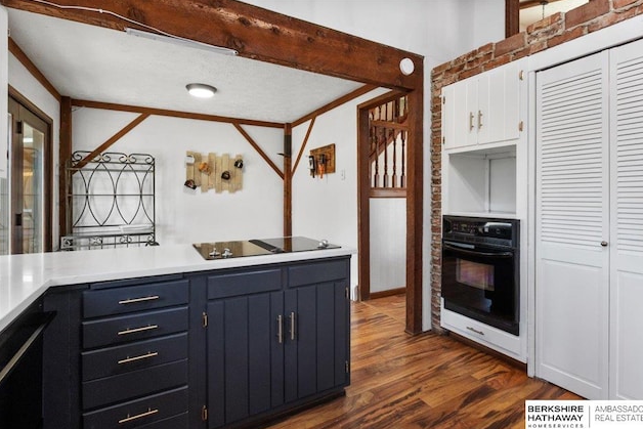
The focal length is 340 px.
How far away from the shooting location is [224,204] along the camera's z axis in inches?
211

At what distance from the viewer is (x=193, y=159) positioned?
5062 millimetres

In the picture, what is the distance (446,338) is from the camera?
295 centimetres

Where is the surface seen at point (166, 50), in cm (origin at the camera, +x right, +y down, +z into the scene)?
(-135, -143, 299)

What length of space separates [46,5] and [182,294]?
5.45ft

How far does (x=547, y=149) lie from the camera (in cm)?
220

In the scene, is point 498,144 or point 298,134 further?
point 298,134

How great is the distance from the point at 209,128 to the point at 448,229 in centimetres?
393

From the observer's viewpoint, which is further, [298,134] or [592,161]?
[298,134]

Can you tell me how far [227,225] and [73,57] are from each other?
289cm

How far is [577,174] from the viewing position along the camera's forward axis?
204 centimetres

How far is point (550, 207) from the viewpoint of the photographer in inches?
86.1

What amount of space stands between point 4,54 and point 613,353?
356 cm

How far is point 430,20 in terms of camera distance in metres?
3.10

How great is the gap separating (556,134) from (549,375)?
61.0 inches

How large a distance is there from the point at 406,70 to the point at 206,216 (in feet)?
11.8

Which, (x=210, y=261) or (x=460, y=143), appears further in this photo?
(x=460, y=143)

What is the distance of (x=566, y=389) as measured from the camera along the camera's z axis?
2124 mm

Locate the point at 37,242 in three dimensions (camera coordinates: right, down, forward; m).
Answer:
(-2.94, 0.29, 3.55)

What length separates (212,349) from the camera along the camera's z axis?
1679 millimetres

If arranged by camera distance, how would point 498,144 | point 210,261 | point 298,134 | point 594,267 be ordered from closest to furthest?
point 210,261 → point 594,267 → point 498,144 → point 298,134

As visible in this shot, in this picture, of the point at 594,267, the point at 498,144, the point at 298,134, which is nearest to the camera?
the point at 594,267

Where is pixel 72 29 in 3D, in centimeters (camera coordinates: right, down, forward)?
(-191, -142, 263)
